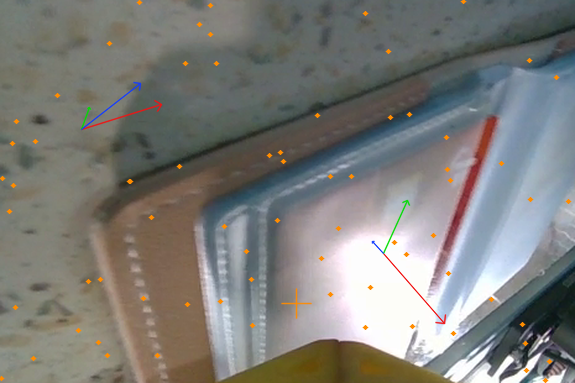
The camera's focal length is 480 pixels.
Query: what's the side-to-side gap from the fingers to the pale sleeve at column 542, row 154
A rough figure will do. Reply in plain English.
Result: That's 6 cm right.
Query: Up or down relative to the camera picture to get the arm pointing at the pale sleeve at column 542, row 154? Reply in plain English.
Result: Move the hand up.
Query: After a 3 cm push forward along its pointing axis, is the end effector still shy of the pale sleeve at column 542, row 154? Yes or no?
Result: Yes.
